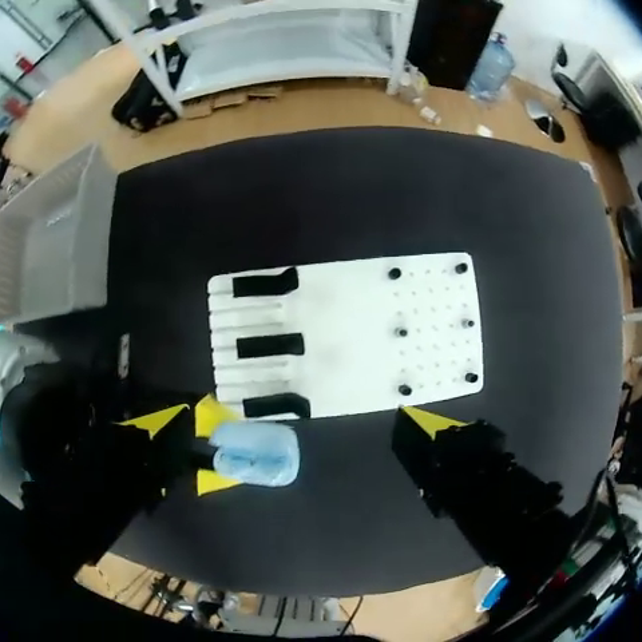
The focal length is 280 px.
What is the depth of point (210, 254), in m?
0.308
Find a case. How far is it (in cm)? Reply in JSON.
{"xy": [256, 458], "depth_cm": 13.8}
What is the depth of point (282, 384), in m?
0.286
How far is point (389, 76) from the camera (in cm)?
96.7
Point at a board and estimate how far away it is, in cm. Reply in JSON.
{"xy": [345, 300], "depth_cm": 28.7}
